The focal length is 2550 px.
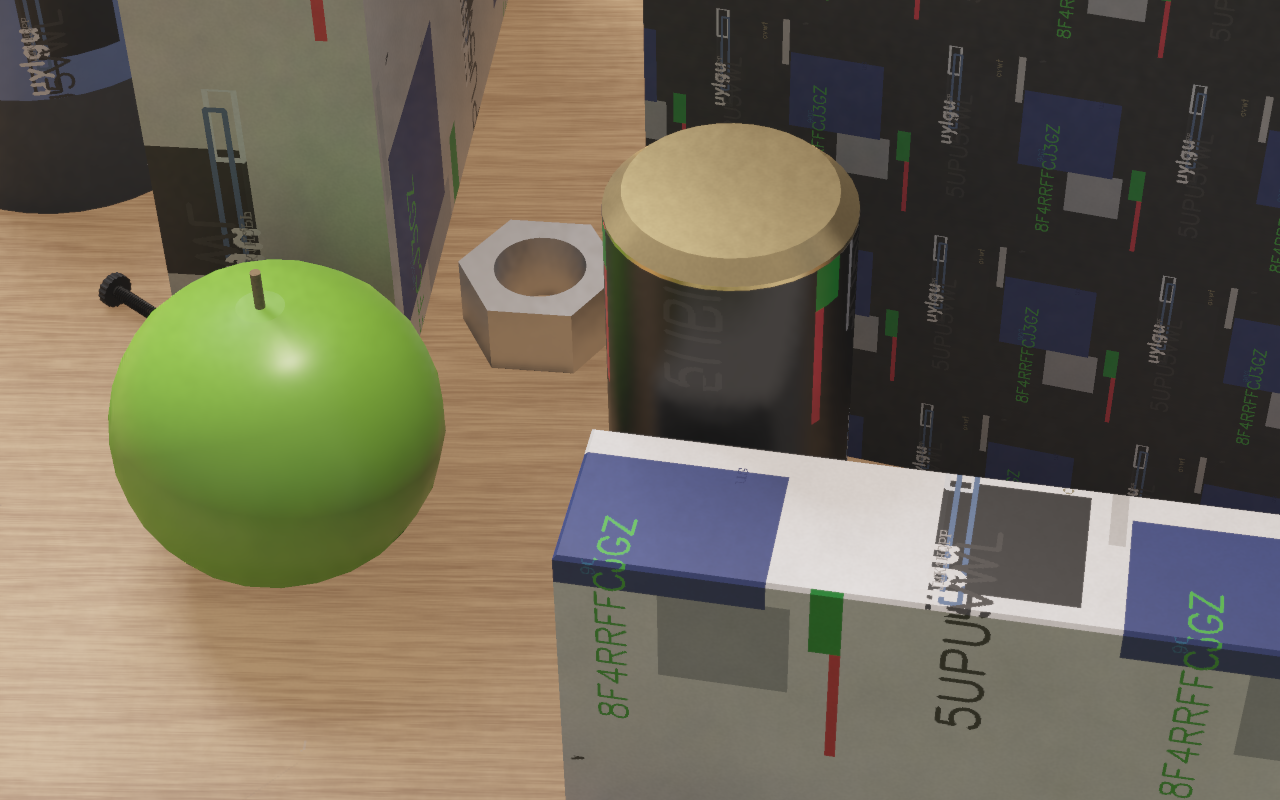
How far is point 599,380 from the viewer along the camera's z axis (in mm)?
678

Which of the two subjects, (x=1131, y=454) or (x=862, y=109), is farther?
(x=1131, y=454)

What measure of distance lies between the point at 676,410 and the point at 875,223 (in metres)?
0.10

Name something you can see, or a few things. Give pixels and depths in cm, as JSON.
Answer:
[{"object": "bolt", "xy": [122, 294], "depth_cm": 69.8}]

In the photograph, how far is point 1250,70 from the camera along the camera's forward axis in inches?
21.37

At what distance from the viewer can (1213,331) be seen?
0.59m

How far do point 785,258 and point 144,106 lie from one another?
0.631ft

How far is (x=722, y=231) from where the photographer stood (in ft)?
1.67

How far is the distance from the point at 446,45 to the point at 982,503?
0.26 metres

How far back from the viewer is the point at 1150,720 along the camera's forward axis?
50.2cm

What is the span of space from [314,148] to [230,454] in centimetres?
8.8

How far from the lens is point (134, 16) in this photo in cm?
60.1

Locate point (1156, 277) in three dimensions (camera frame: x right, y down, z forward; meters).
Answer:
(0.119, -0.028, 0.586)

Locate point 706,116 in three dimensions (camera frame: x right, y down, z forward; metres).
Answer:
(0.016, -0.066, 0.595)

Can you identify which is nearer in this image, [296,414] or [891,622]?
[891,622]

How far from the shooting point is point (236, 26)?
60.0 cm

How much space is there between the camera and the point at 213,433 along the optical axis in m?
0.57

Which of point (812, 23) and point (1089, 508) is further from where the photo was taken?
point (812, 23)
